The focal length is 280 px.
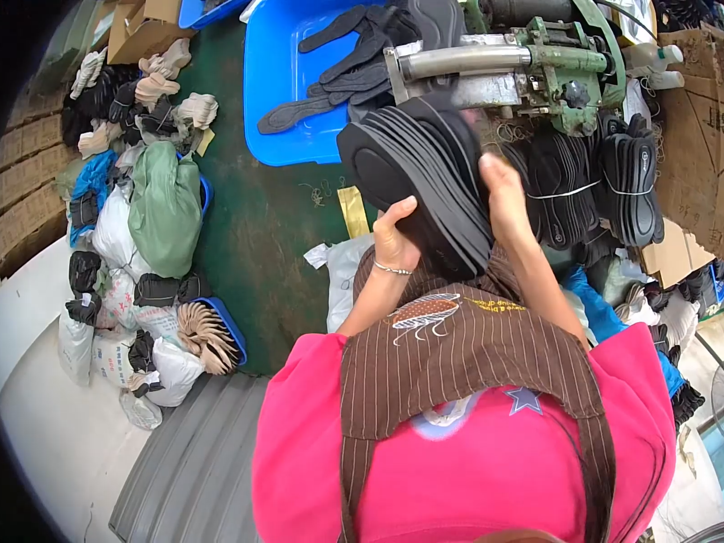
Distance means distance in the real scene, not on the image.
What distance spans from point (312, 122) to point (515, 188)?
0.693m

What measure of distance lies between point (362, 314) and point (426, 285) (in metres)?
0.105

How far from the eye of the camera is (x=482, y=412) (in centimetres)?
18.3

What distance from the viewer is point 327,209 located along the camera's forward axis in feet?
4.578

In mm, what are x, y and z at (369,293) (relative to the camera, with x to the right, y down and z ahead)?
(10, 28, 361)

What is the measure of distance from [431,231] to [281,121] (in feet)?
2.136

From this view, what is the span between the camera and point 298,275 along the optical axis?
160.7 cm

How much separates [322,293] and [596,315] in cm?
146.3

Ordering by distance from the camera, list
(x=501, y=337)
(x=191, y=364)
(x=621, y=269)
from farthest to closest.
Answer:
(x=191, y=364) > (x=621, y=269) > (x=501, y=337)

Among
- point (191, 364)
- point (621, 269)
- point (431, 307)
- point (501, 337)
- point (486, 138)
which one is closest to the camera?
point (501, 337)

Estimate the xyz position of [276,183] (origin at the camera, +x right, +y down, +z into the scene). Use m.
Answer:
(-0.471, -0.470, 1.392)

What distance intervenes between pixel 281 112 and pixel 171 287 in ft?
4.902

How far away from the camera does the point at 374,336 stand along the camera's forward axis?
27.4 cm

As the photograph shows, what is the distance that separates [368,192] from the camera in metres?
0.320

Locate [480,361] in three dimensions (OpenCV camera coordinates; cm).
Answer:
(9.0, 7.0, 19.2)

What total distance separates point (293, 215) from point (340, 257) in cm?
38.8

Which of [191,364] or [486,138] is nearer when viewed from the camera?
[486,138]

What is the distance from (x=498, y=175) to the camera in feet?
0.969

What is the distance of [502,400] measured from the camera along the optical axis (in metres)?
0.184

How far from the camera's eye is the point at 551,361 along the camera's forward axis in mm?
186

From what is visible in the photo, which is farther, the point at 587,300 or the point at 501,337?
the point at 587,300

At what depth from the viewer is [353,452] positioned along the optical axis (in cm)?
17.5
